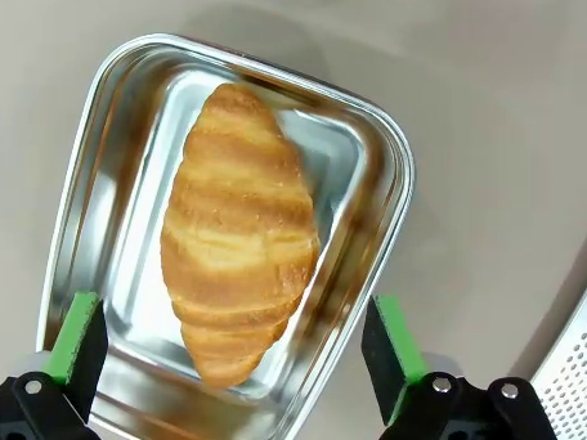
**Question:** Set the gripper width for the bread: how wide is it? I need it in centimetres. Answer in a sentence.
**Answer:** The width of the bread is 6.7 cm.

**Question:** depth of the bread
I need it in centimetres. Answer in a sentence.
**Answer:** The camera sees the bread at a depth of 18.3 cm.

